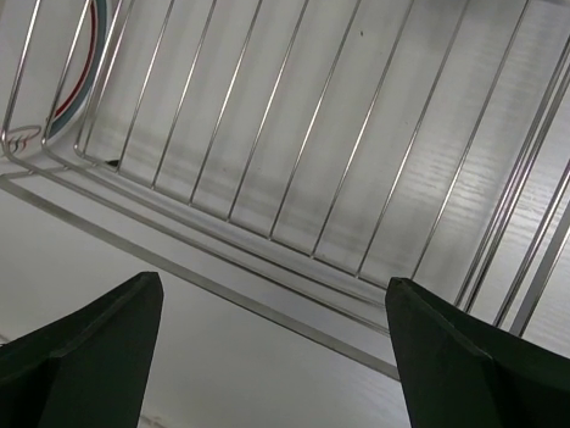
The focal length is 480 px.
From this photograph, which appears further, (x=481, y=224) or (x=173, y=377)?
(x=173, y=377)

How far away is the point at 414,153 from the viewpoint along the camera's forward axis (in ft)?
0.980

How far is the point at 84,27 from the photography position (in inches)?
14.08

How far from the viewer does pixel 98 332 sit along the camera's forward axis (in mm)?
96

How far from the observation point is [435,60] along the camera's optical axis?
0.967 ft

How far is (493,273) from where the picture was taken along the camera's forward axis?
0.940 ft

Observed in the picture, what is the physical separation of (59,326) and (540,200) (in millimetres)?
268

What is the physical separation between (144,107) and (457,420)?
0.315 metres

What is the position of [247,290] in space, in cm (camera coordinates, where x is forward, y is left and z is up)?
(33.0, 2.6, -5.3)

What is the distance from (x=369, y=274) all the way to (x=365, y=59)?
0.451 ft

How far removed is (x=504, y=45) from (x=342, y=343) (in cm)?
20.7

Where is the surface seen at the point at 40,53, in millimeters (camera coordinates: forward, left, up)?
(369, 190, 125)

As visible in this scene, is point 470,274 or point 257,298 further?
point 257,298

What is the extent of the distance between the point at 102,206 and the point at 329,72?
19.4 cm

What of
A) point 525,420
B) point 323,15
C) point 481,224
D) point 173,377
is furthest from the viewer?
point 173,377

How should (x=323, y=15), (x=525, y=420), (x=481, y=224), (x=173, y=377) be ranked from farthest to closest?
(x=173, y=377) → (x=323, y=15) → (x=481, y=224) → (x=525, y=420)

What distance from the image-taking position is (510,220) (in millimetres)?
284

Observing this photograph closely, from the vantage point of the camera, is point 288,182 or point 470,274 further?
point 288,182

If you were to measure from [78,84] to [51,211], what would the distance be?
0.150 meters

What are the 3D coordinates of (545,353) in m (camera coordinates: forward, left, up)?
(0.088, -0.048, -0.026)

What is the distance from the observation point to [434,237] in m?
0.296

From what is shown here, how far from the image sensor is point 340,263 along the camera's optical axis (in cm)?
31.2

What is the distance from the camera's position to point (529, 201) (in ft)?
0.921
